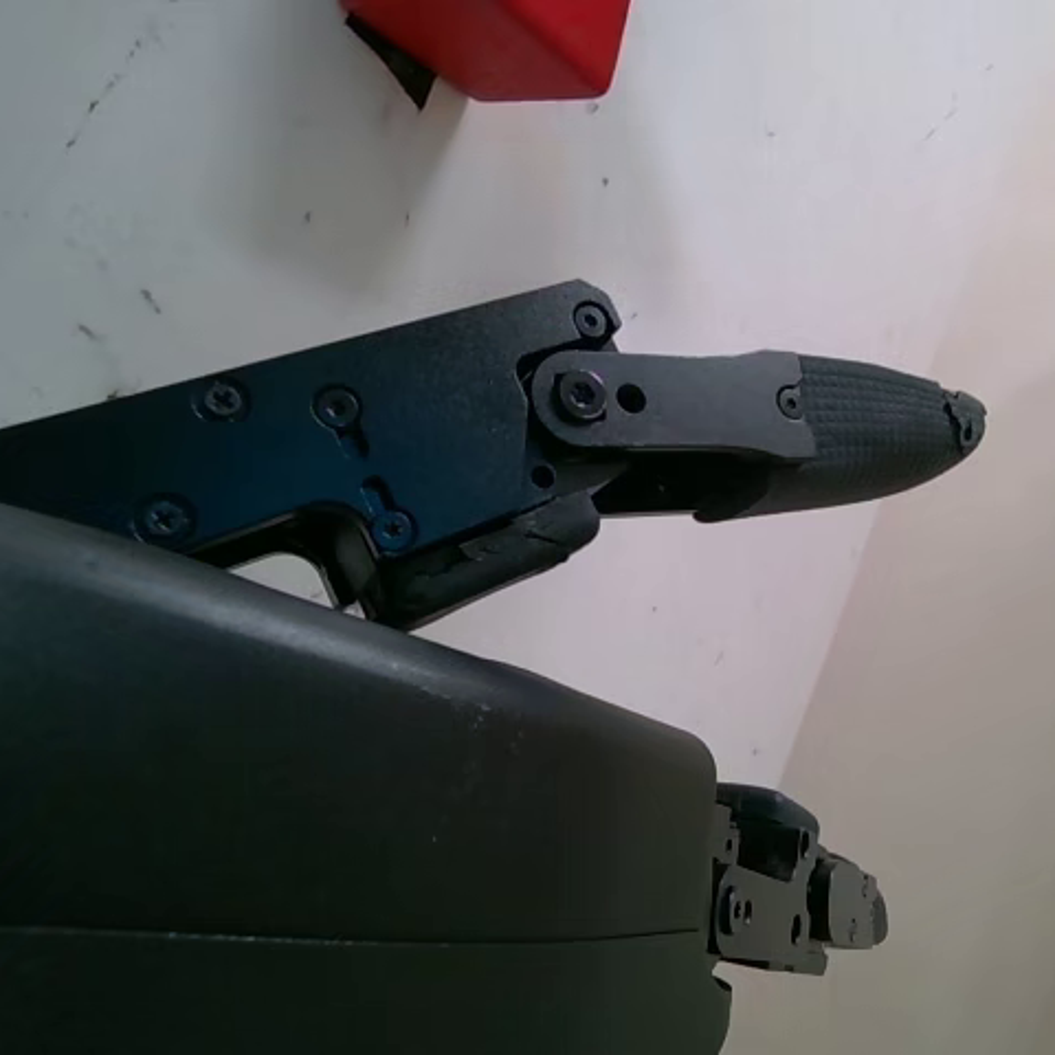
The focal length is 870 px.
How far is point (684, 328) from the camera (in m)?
0.369
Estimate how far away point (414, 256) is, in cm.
23.3
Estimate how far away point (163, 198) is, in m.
0.175
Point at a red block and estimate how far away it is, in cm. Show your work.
Pixel: (500, 42)
Edge pixels: (376, 53), (618, 53)
Span in the image = 618 - 376 = 242 px
Physical span ≈ 5.9 cm
Distance from the camera = focal length · physical span / span in the image = 870 · 5.9 / 242 = 21.2 cm
